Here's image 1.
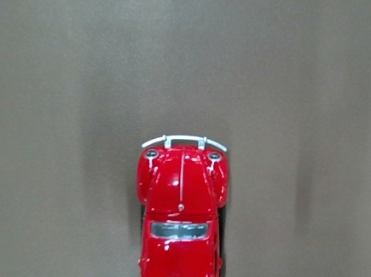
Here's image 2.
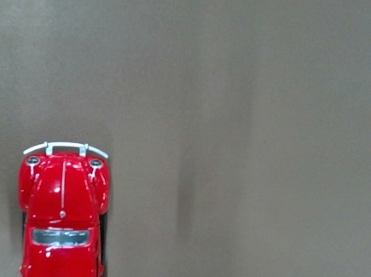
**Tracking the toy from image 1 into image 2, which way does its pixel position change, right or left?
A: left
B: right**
A

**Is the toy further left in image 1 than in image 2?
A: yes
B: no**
B

